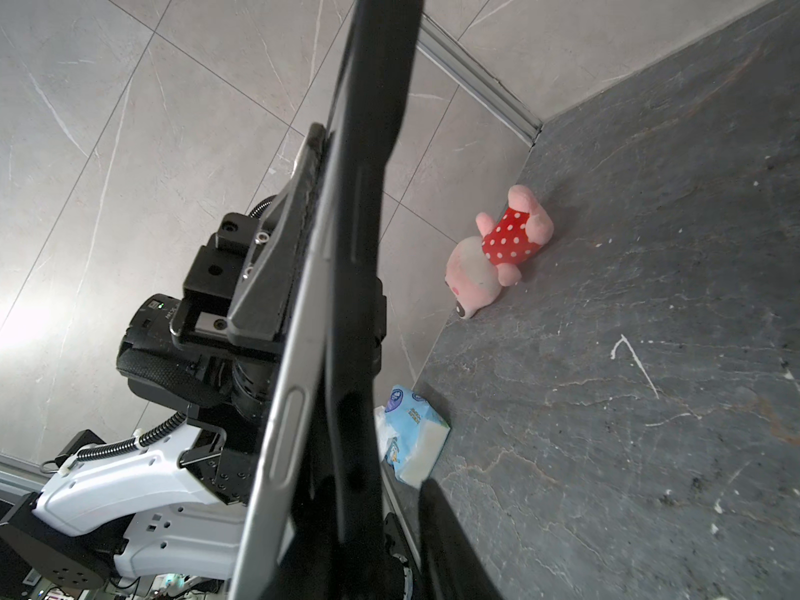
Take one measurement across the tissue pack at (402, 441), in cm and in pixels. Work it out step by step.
Real size: about 10.5 cm
Edge pixels: (388, 463), (427, 402)
Size in pixels = sqrt((427 - 388)^2 + (463 - 402)^2) = 72 px
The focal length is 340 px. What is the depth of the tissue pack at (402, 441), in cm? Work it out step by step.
Depth = focal length * real size / size in pixels = 340 * 10.5 / 72 = 49.6 cm
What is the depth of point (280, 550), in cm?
6.1
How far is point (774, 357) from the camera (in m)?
0.229
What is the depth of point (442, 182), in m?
0.719
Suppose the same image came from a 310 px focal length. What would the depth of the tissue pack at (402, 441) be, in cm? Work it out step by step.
Depth = focal length * real size / size in pixels = 310 * 10.5 / 72 = 45.2 cm
